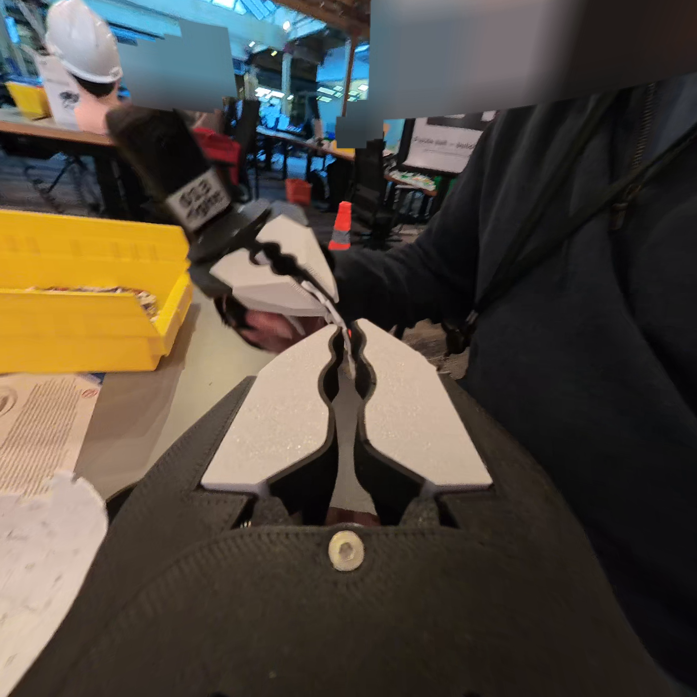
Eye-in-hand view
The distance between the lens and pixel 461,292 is 0.412 m.
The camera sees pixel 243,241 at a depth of 0.210 m.
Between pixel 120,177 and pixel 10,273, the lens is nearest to pixel 10,273.
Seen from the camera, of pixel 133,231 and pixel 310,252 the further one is pixel 133,231.
